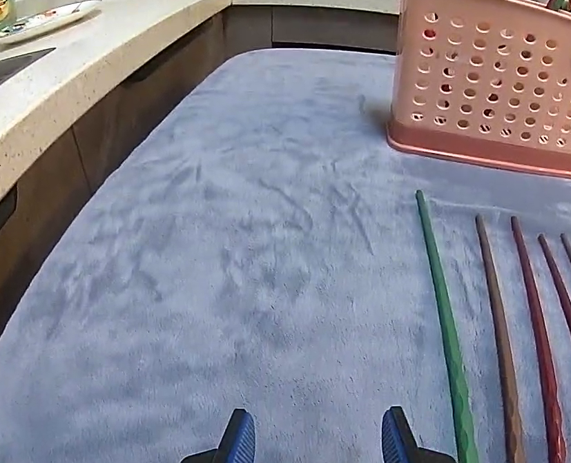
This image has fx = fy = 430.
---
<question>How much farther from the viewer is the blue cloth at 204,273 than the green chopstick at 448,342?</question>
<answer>4.4 cm</answer>
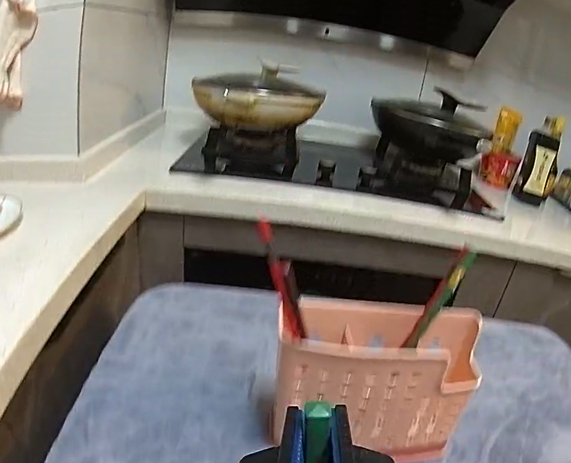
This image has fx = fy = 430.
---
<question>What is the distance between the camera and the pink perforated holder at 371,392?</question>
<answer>32.2 cm</answer>
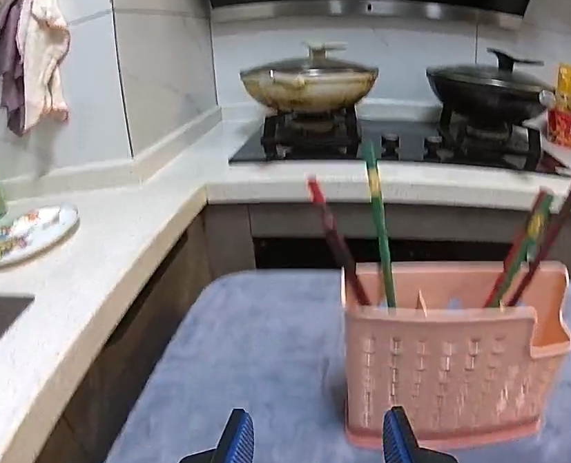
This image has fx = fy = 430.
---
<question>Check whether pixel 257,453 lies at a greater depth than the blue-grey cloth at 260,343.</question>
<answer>no</answer>
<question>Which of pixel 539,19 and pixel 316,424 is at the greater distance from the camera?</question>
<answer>pixel 539,19</answer>
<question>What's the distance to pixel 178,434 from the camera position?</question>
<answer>35.5 cm</answer>
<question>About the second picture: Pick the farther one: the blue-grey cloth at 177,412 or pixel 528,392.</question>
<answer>pixel 528,392</answer>
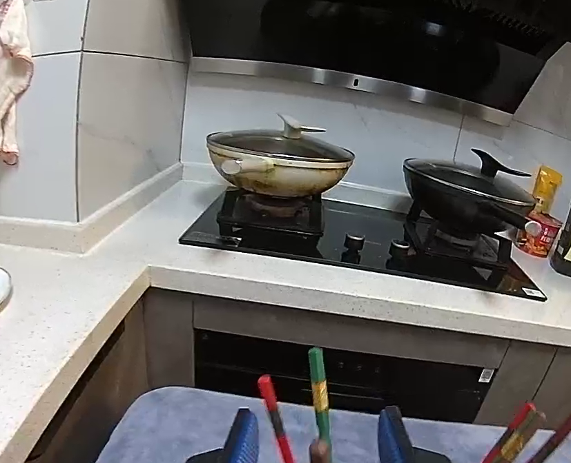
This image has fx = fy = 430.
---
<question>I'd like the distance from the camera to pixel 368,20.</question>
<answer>93.7 cm</answer>
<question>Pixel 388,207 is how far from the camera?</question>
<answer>120.1 cm</answer>
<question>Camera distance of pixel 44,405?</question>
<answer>37.7 cm</answer>
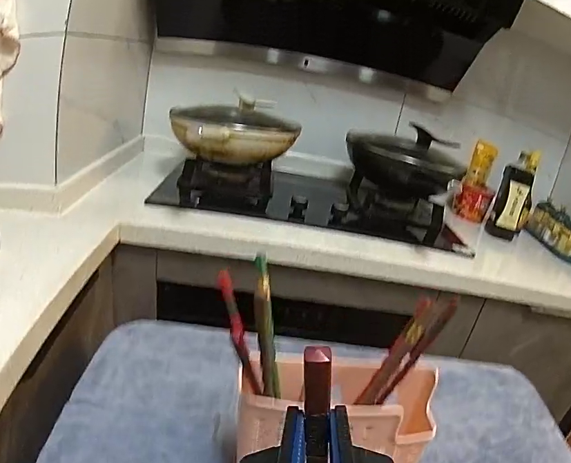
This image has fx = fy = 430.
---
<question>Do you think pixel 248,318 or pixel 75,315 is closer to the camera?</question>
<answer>pixel 75,315</answer>
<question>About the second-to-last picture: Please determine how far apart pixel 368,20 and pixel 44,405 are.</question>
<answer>100.2 cm</answer>
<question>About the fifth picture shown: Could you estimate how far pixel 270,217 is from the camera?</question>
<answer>90.9 cm</answer>
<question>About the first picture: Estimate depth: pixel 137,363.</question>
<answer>19.3 cm</answer>
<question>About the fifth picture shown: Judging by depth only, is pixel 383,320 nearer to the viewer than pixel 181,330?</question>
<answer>no</answer>
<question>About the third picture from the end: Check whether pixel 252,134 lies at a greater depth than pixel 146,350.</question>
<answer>yes</answer>
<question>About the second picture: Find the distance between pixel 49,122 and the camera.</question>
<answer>72.8 cm</answer>
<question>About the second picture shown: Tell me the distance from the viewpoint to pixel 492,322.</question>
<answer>61.0 cm</answer>
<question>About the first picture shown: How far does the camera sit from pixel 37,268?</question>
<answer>33.0 cm</answer>
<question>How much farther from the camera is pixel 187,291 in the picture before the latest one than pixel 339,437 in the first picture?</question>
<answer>55.1 cm</answer>
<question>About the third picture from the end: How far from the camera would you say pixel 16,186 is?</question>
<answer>83.8 cm</answer>
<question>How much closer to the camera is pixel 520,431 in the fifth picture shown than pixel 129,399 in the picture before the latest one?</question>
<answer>19.2 cm</answer>
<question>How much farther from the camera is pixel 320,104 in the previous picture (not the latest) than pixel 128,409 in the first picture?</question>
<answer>98.2 cm</answer>
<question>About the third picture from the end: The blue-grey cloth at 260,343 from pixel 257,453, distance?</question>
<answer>14.9 cm</answer>
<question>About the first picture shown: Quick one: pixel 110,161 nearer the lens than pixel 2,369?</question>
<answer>no</answer>
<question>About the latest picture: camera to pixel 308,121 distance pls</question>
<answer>129.5 cm</answer>
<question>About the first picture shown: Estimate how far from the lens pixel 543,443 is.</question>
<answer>15.2 cm</answer>
